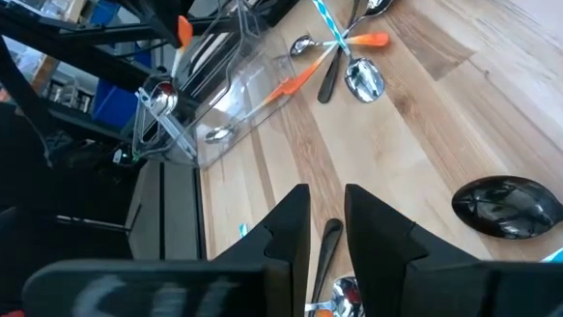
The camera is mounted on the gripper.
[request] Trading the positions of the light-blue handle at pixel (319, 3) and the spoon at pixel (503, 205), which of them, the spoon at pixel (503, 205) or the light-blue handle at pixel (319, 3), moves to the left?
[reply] the spoon
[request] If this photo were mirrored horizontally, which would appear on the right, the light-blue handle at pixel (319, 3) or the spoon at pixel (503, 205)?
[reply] the light-blue handle
